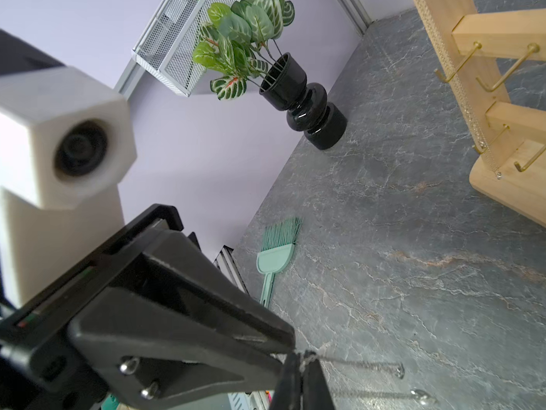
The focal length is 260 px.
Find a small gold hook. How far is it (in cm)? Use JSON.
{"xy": [477, 45], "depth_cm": 18.5}
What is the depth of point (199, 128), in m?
0.613
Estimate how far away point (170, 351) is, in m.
0.102
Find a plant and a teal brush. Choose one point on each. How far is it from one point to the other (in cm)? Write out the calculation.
Plant: at (246, 24), depth ≈ 44.3 cm
Teal brush: at (279, 236), depth ≈ 56.8 cm
Gap in the image plane ≈ 34.8 cm
Depth gap = 56.8 − 44.3 = 12.5 cm
Distance = √(gap in the image plane² + depth gap²) = √(34.8² + 12.5²) = 37.0 cm
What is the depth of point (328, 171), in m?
0.552
